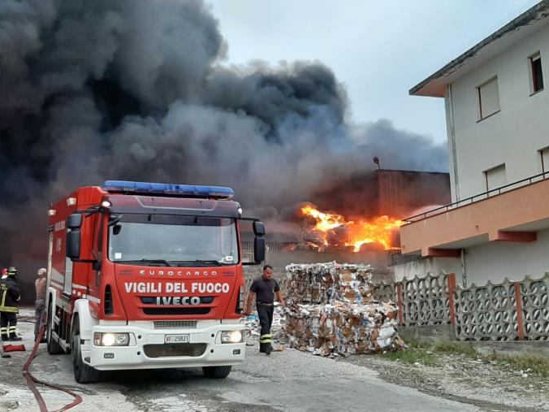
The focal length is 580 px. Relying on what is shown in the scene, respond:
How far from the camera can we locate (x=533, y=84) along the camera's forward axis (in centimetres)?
1571

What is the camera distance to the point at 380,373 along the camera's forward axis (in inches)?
355

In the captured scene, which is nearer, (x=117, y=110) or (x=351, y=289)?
(x=351, y=289)

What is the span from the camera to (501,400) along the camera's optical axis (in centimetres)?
727

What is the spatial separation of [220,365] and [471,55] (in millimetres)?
13445

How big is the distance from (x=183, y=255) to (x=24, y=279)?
2131 cm

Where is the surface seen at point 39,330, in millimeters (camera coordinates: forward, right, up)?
(10999, -4450, -2352)

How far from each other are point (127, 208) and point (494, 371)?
6.15 metres

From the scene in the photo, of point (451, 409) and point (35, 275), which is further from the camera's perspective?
point (35, 275)

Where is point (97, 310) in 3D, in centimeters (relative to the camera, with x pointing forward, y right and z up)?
(679, -207, -121)

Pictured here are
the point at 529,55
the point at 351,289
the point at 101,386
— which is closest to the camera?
the point at 101,386

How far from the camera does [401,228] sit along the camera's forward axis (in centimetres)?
1927

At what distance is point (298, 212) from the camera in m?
29.9

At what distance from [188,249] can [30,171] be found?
23462 millimetres

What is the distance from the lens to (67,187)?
27428 mm

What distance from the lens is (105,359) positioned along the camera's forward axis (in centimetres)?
651

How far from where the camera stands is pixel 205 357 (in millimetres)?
6883

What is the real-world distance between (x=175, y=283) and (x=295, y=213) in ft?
76.7

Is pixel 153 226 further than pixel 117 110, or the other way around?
pixel 117 110

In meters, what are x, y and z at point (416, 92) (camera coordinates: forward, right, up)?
(20.00, 4.85, 3.89)

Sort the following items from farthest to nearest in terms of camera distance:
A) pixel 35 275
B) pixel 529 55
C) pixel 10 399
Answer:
pixel 35 275 > pixel 529 55 > pixel 10 399

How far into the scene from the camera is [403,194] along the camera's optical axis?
29075mm

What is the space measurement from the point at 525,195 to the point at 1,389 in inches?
480
